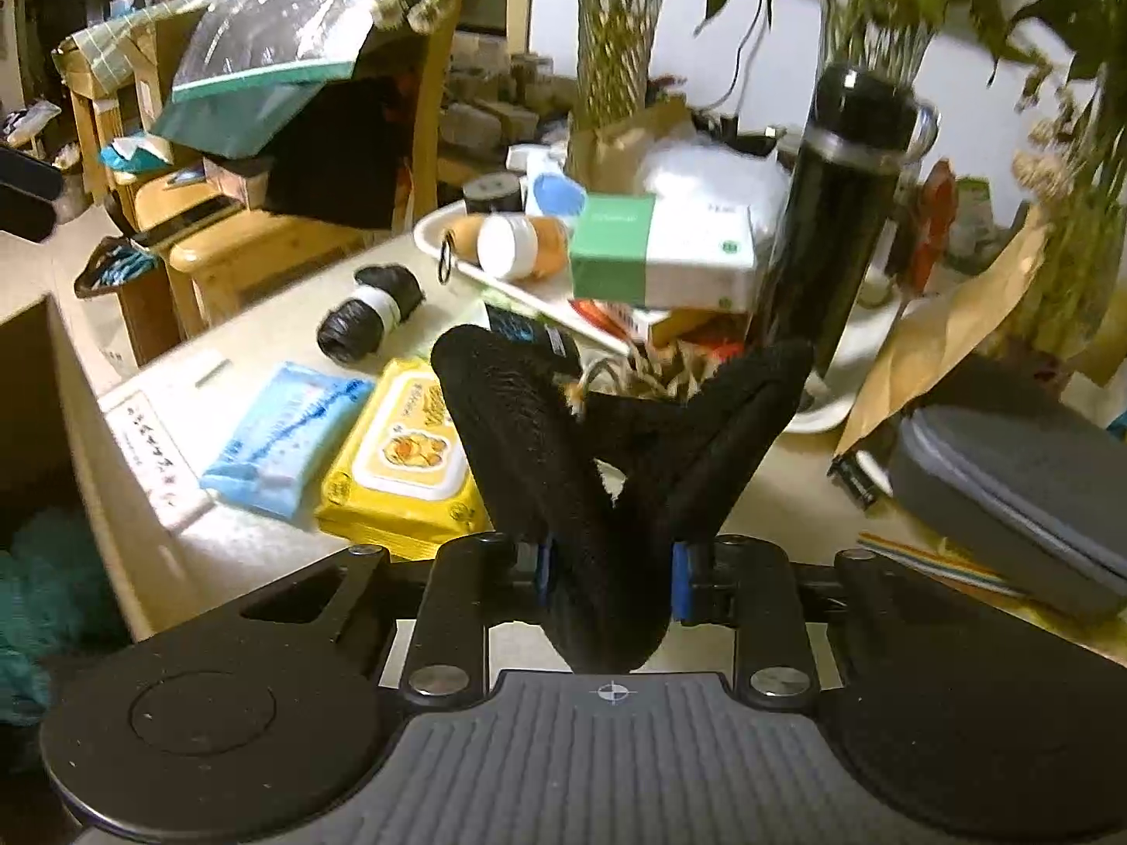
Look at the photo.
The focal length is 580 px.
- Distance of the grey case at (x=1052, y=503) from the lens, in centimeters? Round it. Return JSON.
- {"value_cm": 25}
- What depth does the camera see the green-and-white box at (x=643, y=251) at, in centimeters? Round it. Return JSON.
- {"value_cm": 40}
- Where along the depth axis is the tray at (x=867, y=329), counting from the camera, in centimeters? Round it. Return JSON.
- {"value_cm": 50}
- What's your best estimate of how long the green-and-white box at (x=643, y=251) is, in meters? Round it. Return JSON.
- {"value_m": 0.13}
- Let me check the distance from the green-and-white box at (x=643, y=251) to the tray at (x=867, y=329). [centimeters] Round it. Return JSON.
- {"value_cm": 24}
